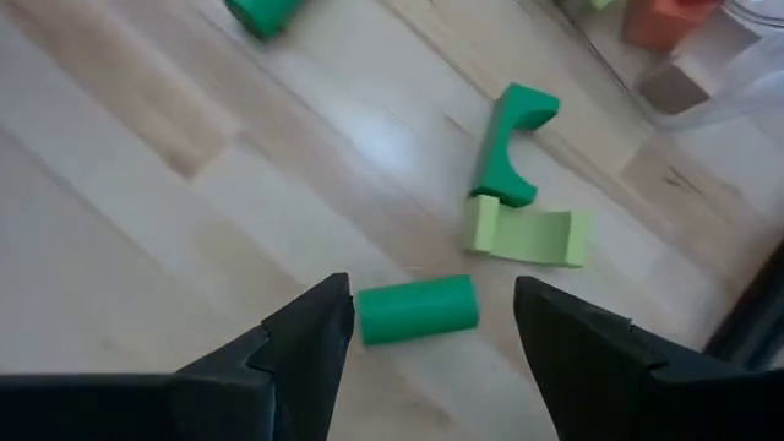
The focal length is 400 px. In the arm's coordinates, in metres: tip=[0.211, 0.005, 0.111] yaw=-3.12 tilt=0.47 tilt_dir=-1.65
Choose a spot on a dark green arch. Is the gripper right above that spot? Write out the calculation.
Dark green arch: at (499, 150)
Spot straight below the gripper: (411, 280)
Offset right in the picture ≈ 0.046 m
Offset up in the picture ≈ 0.069 m
Picture right, in the arm's axes = (cos(yaw), sin(yaw)) = (cos(-3.12), sin(-3.12)) = (-1.000, -0.022)
Picture up, in the arm's axes = (-sin(yaw), cos(yaw)) = (0.022, -1.000)
Move = offset right × picture right + offset up × picture up = 0.046 × (-1.000, -0.022) + 0.069 × (0.022, -1.000) = (-0.044, -0.070) m
Goal = tip + move = (0.211, 0.005) + (-0.044, -0.070) = (0.167, -0.065) m
Distance to move = √((-0.044)² + (-0.070)²) = 0.083 m
Lined up (within 0.02 m)? 0.083 ≥ 0.02, so no
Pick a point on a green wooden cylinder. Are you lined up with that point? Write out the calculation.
Green wooden cylinder: at (417, 310)
Spot straight below the gripper: (411, 280)
Offset right in the picture ≈ 0.003 m
Offset up in the picture ≈ -0.015 m
Picture right, in the arm's axes = (cos(yaw), sin(yaw)) = (cos(-3.12), sin(-3.12)) = (-1.000, -0.022)
Picture up, in the arm's axes = (-sin(yaw), cos(yaw)) = (0.022, -1.000)
Move = offset right × picture right + offset up × picture up = 0.003 × (-1.000, -0.022) + (-0.015) × (0.022, -1.000) = (-0.003, 0.015) m
Goal = tip + move = (0.211, 0.005) + (-0.003, 0.015) = (0.208, 0.020) m
Distance to move = √((-0.003)² + 0.015²) = 0.015 m
Lined up (within 0.02 m)? 0.015 < 0.02, so yes
